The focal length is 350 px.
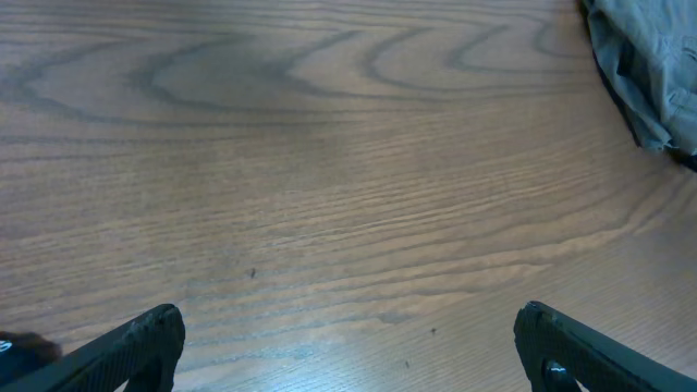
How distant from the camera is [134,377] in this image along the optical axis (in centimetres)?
7.8

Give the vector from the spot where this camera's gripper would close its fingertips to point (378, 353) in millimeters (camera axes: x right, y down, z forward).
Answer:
(24, 103, 211)

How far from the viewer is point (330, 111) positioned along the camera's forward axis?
336mm

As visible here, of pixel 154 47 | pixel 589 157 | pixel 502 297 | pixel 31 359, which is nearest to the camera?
pixel 31 359

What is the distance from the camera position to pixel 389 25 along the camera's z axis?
14.81 inches

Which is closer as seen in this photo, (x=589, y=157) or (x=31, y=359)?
(x=31, y=359)

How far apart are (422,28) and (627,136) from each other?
1.035 ft

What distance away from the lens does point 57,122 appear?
26.4 centimetres

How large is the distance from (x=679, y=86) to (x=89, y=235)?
2.046ft

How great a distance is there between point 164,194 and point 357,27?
0.808 feet

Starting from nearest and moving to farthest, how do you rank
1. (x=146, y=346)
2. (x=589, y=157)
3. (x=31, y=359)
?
(x=146, y=346)
(x=31, y=359)
(x=589, y=157)

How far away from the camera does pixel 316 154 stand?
323mm

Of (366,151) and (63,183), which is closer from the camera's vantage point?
(63,183)

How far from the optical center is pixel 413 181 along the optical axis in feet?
1.147

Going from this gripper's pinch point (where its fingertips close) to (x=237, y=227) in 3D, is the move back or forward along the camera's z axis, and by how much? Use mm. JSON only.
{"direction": "forward", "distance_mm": 195}

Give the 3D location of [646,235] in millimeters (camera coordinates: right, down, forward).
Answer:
(368, 49, 437)

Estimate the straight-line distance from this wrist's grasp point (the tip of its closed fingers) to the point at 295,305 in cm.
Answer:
21.0

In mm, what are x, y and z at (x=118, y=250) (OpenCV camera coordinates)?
(-174, 41, 261)

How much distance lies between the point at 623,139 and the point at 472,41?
9.71 inches

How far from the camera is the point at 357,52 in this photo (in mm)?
358

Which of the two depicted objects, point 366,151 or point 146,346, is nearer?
point 146,346

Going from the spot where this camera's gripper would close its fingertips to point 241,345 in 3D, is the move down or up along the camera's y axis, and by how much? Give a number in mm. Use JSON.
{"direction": "down", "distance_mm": 83}

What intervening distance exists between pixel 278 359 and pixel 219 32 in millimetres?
287

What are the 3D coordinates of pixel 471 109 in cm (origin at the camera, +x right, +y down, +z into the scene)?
(13.1, -9.6, 39.0)

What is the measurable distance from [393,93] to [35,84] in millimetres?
299

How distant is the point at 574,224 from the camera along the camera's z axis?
1.324 feet

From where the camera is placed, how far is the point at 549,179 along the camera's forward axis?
1.330ft
